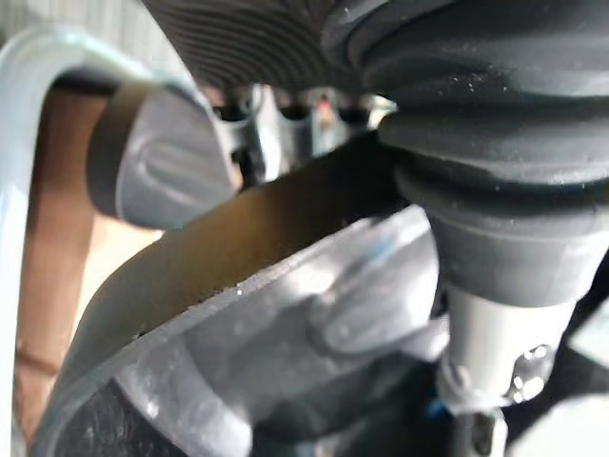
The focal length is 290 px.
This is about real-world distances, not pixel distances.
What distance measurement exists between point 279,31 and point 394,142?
0.130ft

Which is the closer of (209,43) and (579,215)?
(579,215)

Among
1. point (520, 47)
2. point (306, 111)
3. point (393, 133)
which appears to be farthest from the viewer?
point (306, 111)

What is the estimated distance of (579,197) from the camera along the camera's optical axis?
4.9cm

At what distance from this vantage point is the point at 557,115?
0.043m

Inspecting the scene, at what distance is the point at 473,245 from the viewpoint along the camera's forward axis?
0.060m

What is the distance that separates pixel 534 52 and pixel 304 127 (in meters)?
0.095

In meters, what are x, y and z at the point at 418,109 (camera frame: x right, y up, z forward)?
(0.021, 0.025, 0.056)

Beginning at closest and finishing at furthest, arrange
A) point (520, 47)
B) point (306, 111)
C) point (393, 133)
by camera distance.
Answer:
point (520, 47) < point (393, 133) < point (306, 111)

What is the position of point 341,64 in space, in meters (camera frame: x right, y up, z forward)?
(0.007, 0.040, 0.068)

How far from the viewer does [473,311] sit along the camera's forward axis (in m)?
0.075

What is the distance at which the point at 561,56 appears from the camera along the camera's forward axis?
0.042 meters

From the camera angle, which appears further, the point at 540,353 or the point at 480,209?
the point at 540,353

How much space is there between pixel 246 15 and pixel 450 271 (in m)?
0.079

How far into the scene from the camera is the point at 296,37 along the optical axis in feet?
0.232

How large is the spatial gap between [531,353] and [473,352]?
0.047 ft

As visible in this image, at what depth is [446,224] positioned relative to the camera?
0.199 feet

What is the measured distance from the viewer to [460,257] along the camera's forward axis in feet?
0.213

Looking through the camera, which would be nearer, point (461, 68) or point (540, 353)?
point (461, 68)

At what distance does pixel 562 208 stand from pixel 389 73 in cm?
3.9

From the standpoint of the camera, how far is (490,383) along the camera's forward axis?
0.088m

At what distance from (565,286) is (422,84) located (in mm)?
51

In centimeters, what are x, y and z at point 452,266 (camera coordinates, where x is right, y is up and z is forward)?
(3.4, -0.7, 7.0)
